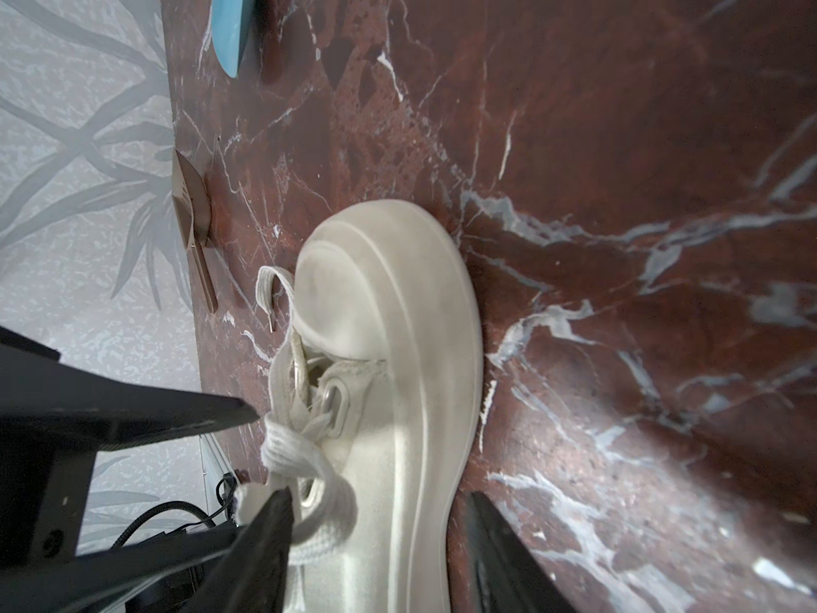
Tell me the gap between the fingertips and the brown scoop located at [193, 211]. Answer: 40.9cm.
